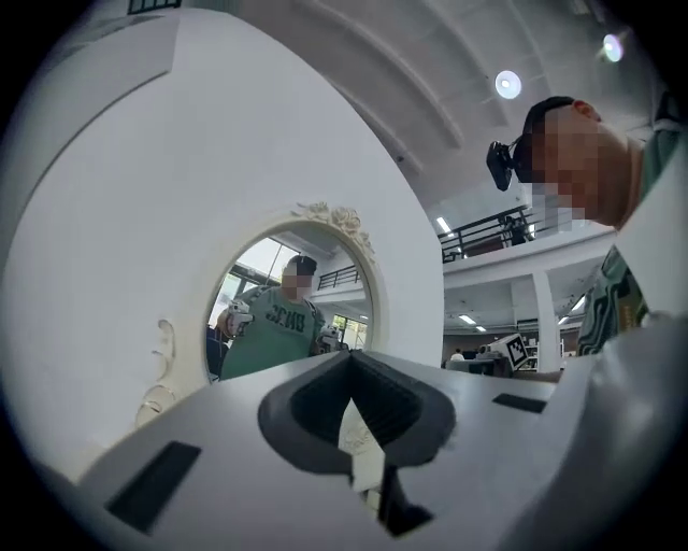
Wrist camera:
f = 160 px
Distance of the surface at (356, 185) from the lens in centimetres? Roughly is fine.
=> Approx. 59cm.
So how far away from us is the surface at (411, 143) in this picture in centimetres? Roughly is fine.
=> Approx. 344cm.
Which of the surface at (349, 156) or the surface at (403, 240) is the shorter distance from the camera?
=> The surface at (349, 156).
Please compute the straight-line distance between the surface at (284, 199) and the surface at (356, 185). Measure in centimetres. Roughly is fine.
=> Approx. 33cm.
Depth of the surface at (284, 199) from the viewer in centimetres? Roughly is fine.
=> Approx. 38cm.
